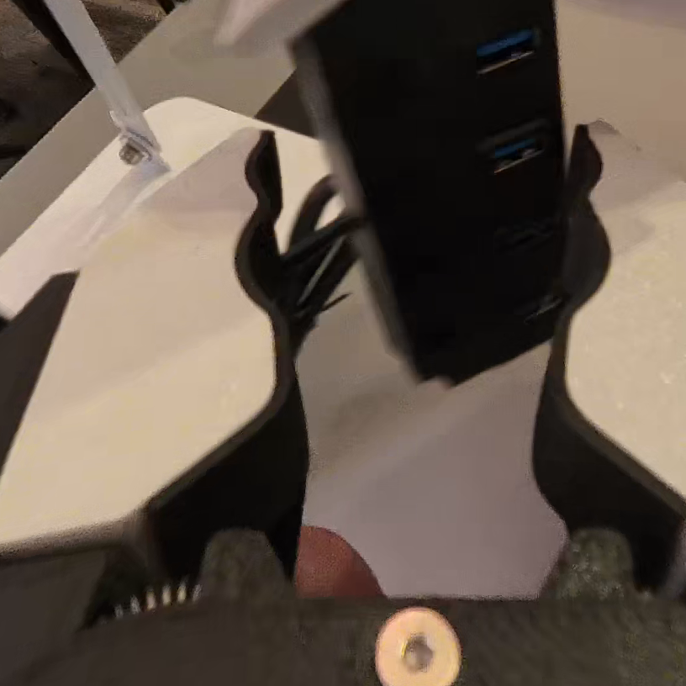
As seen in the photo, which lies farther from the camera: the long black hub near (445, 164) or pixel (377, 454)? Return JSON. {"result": "pixel (377, 454)"}
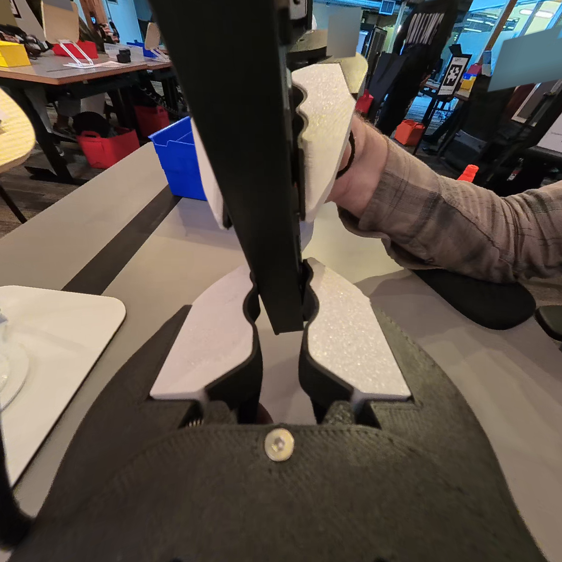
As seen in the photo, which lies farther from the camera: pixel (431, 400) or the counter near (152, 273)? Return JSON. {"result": "counter near (152, 273)"}
